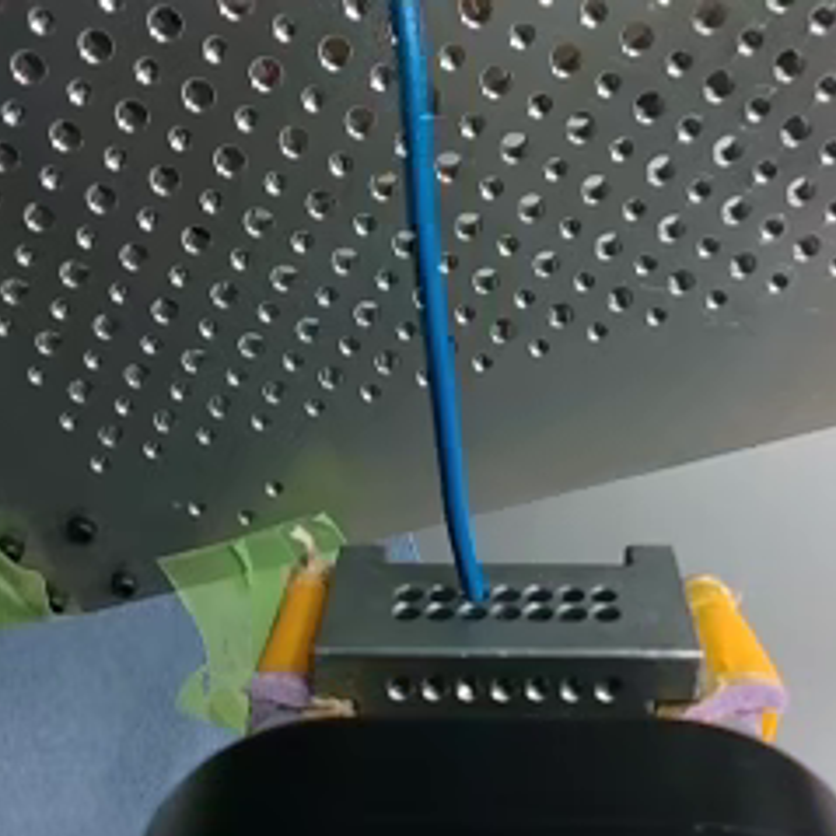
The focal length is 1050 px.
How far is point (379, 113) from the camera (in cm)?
29.9
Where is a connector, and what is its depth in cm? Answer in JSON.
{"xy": [508, 666], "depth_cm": 11.0}
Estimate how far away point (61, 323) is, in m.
0.335
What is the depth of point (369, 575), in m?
0.122
